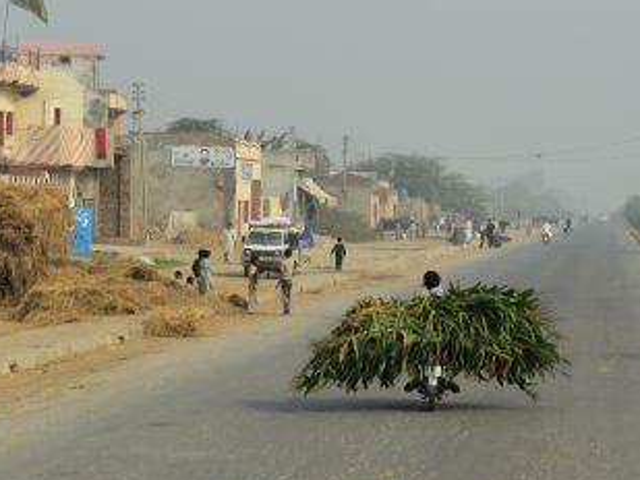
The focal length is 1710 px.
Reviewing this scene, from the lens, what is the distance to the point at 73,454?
14.2 meters

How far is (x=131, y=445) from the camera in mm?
14713

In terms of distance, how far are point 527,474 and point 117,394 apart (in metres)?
7.98

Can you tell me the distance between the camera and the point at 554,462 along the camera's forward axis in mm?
13762

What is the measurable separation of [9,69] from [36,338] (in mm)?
46121

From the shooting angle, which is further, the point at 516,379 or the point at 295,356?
the point at 295,356

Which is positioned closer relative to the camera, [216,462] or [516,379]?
[216,462]

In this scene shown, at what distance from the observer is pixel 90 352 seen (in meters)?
26.9

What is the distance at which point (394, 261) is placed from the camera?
79974mm

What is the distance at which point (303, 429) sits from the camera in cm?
1596

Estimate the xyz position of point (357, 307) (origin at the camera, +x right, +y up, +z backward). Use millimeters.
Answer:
(386, -698, -17805)

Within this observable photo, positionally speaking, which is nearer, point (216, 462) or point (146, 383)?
point (216, 462)

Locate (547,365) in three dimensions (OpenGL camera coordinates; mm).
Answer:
(2289, -1259, -17300)

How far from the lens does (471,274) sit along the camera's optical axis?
6413 cm

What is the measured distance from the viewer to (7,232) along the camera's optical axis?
35714mm

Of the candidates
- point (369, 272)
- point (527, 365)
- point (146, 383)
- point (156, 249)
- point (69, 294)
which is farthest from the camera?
point (156, 249)

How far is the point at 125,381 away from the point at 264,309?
17780mm

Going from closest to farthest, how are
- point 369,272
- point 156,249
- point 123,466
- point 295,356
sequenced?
point 123,466
point 295,356
point 369,272
point 156,249

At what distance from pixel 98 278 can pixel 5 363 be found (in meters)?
12.0

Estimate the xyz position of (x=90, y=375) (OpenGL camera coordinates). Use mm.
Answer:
(-3057, -1804, -22786)

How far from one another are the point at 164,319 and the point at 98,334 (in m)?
2.33

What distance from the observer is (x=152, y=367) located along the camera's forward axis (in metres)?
24.1

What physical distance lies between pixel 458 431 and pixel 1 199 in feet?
71.8
